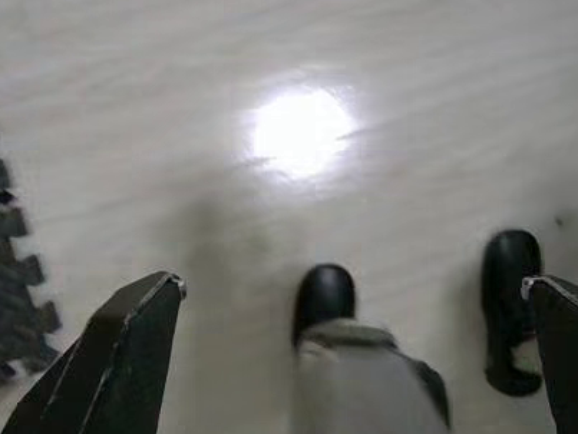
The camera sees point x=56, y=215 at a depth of 25.7 in.
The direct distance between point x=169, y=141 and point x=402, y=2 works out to 11.9 in.
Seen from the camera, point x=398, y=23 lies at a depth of 25.6 in.
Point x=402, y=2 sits 25.5 in from the camera.
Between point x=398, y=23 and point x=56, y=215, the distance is 17.1 in.
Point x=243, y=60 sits 25.6 in from the camera.
